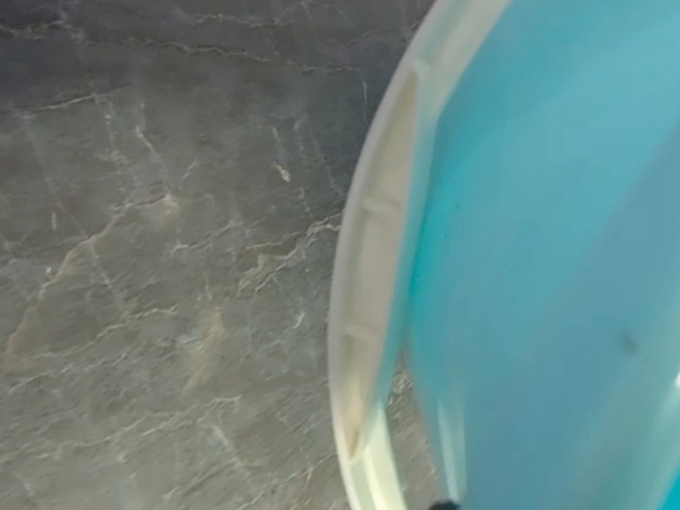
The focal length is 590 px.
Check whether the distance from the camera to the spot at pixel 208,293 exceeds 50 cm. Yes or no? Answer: no
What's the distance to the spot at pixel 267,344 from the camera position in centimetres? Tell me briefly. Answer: About 22.8 cm.
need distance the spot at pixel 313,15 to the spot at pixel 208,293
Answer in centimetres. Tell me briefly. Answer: Roughly 10.1 cm.
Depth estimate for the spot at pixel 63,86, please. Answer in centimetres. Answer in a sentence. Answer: It's 20.3 cm away.
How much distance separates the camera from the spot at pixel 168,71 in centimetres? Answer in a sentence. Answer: The depth is 21.2 cm.
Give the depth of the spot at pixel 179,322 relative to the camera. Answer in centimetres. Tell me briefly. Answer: Looks like 21.8 cm.
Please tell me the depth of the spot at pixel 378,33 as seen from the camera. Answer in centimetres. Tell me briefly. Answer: 23.4 cm, roughly.
